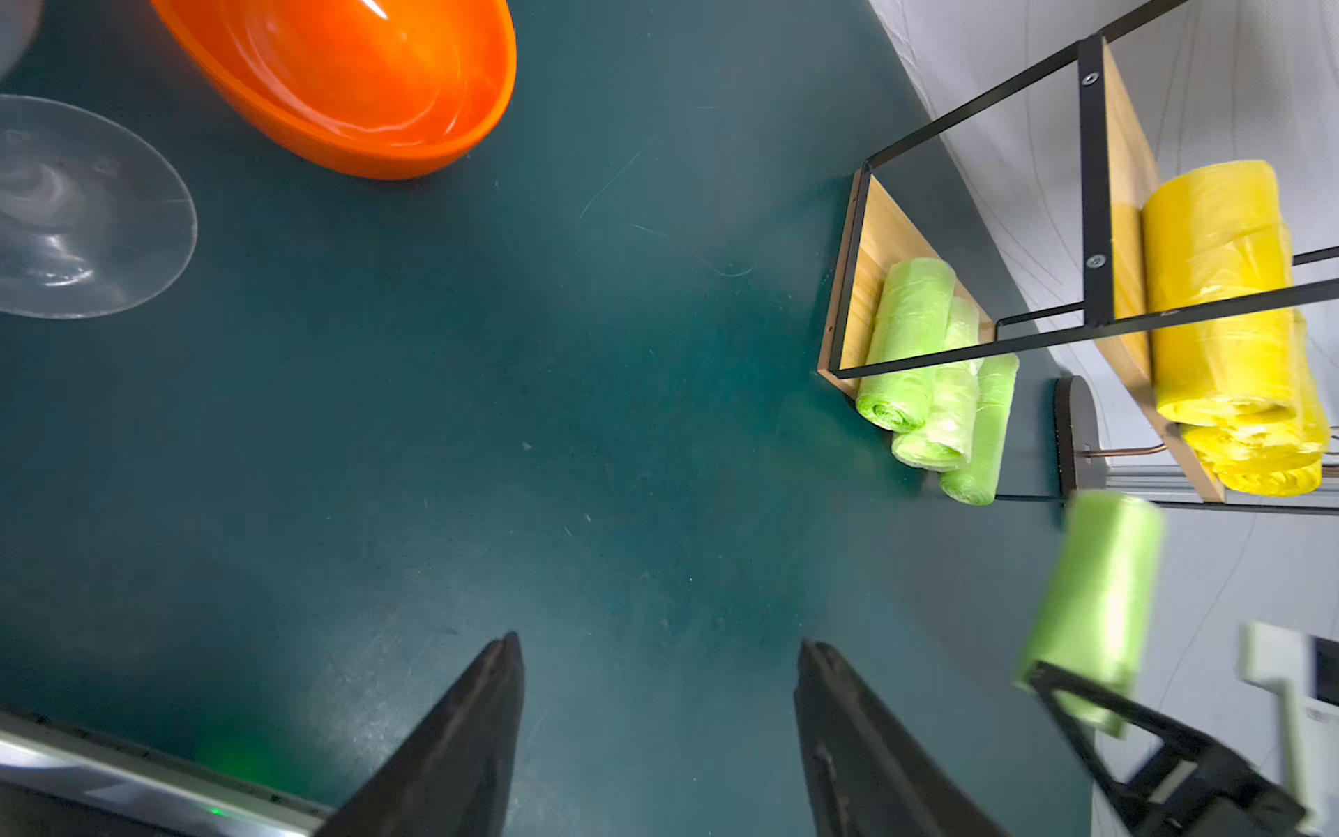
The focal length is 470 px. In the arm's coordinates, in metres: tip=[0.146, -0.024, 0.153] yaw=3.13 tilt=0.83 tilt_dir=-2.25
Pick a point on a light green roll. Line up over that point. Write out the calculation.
Light green roll: at (1090, 629)
Going straight down, the gripper lands at: (663, 671)
Error right in the picture ≈ 0.329 m
Error up in the picture ≈ -0.049 m (measured in the arm's xy plane; from this camera angle, the point appears above the landing spot)
Picture right, in the arm's axes = (cos(yaw), sin(yaw)) = (cos(3.13), sin(3.13)) = (-1.000, 0.012)
Picture up, in the arm's axes = (-sin(yaw), cos(yaw)) = (-0.012, -1.000)
Move = error right * picture right + error up * picture up = 0.329 * (-1.000, 0.012) + (-0.049) * (-0.012, -1.000) = (-0.328, 0.053) m
Goal = tip + move = (0.146, -0.024) + (-0.328, 0.053) = (-0.182, 0.029) m
Distance to move = sqrt((-0.328)^2 + 0.053^2) = 0.332 m
Lined up before moving (within 0.02 m)? 0.332 >= 0.02, so no
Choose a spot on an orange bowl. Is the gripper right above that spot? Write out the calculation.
Orange bowl: at (374, 85)
Going straight down, the gripper lands at: (663, 671)
Error right in the picture ≈ -0.058 m
Error up in the picture ≈ 0.190 m
Picture right, in the arm's axes = (cos(yaw), sin(yaw)) = (cos(3.13), sin(3.13)) = (-1.000, 0.012)
Picture up, in the arm's axes = (-sin(yaw), cos(yaw)) = (-0.012, -1.000)
Move = error right * picture right + error up * picture up = -0.058 * (-1.000, 0.012) + 0.190 * (-0.012, -1.000) = (0.056, -0.191) m
Goal = tip + move = (0.146, -0.024) + (0.056, -0.191) = (0.202, -0.215) m
Distance to move = sqrt(0.056^2 + (-0.191)^2) = 0.199 m
Lined up (within 0.02 m)? 0.199 >= 0.02, so no
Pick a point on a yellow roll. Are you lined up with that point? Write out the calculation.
Yellow roll: at (1215, 234)
Going straight down, the gripper lands at: (663, 671)
Error right in the picture ≈ 0.311 m
Error up in the picture ≈ 0.155 m
Picture right, in the arm's axes = (cos(yaw), sin(yaw)) = (cos(3.13), sin(3.13)) = (-1.000, 0.012)
Picture up, in the arm's axes = (-sin(yaw), cos(yaw)) = (-0.012, -1.000)
Move = error right * picture right + error up * picture up = 0.311 * (-1.000, 0.012) + 0.155 * (-0.012, -1.000) = (-0.313, -0.151) m
Goal = tip + move = (0.146, -0.024) + (-0.313, -0.151) = (-0.167, -0.175) m
Distance to move = sqrt((-0.313)^2 + (-0.151)^2) = 0.348 m
Lined up (within 0.02 m)? 0.348 >= 0.02, so no
